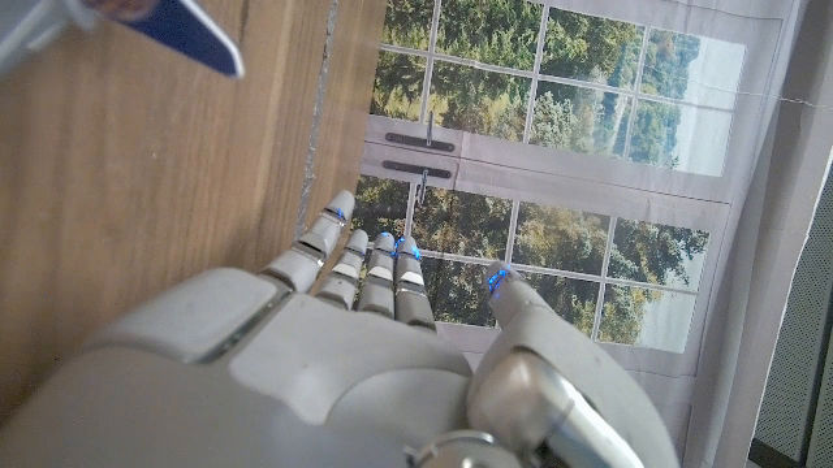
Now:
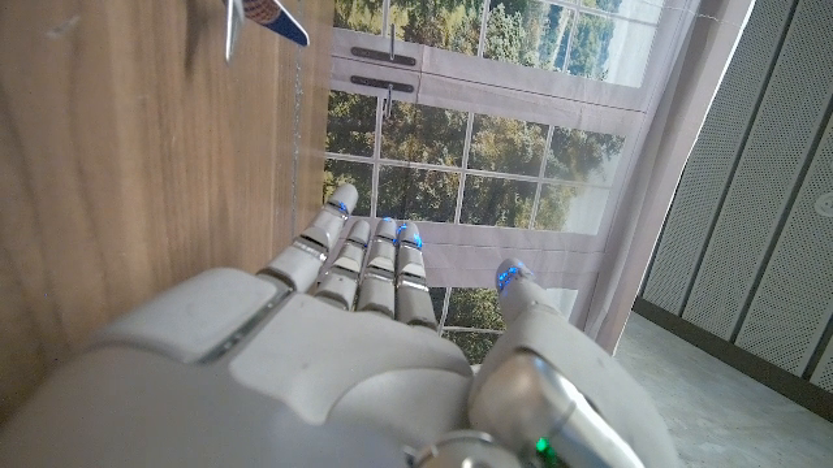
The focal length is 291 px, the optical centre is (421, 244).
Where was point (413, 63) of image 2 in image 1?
[451, 148]
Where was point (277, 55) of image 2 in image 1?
[274, 128]
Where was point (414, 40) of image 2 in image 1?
[453, 127]
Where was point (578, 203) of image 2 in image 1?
[654, 310]
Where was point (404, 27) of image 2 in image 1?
[443, 114]
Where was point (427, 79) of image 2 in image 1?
[466, 165]
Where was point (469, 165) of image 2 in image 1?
[514, 259]
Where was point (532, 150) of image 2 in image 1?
[591, 243]
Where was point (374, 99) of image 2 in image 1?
[406, 184]
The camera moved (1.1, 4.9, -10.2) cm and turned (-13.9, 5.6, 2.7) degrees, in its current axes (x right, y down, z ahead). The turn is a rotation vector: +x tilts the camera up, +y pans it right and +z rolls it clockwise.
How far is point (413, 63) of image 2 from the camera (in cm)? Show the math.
Same point in image 1: (451, 148)
Lens distortion: small, but non-square pixels can throw off triangulation
Depth ≈ 58.3 cm
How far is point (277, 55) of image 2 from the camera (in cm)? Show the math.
Same point in image 1: (274, 128)
Lens distortion: small, but non-square pixels can throw off triangulation
Depth ≈ 25.9 cm
